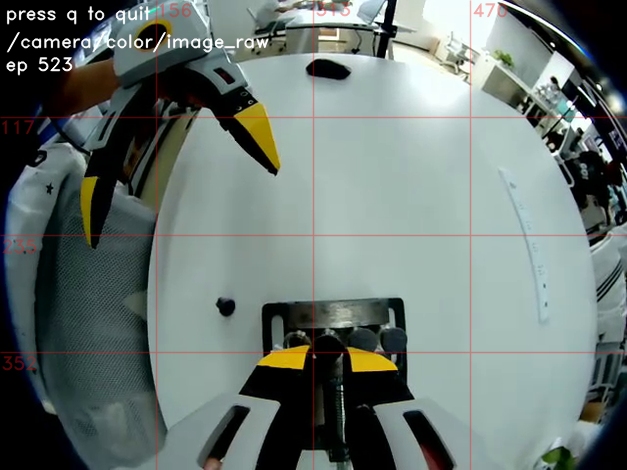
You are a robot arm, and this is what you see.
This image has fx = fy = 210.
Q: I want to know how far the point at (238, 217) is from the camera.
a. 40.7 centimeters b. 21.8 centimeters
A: b. 21.8 centimeters
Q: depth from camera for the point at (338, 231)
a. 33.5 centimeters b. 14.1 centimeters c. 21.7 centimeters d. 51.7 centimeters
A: c. 21.7 centimeters
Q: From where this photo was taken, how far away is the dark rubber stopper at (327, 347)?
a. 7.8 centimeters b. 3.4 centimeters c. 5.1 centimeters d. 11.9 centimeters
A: d. 11.9 centimeters
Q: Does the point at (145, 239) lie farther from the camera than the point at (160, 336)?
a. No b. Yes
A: b. Yes
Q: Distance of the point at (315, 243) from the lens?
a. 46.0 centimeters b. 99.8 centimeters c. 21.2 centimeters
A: c. 21.2 centimeters
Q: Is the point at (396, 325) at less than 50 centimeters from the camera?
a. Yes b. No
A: a. Yes
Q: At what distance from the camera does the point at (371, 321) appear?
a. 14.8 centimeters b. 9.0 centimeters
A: a. 14.8 centimeters
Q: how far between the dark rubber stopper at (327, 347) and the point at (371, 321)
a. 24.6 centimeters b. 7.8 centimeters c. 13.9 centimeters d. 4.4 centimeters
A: d. 4.4 centimeters
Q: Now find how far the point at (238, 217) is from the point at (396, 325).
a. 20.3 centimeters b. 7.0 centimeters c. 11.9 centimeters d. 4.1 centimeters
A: a. 20.3 centimeters
